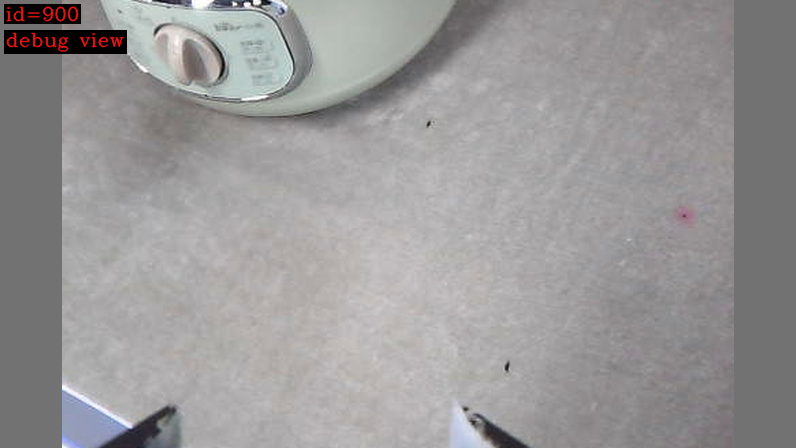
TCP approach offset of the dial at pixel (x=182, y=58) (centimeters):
23.9
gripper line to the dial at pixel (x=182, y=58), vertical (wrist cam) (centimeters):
up by 7.5
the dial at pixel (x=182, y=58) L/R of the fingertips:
left
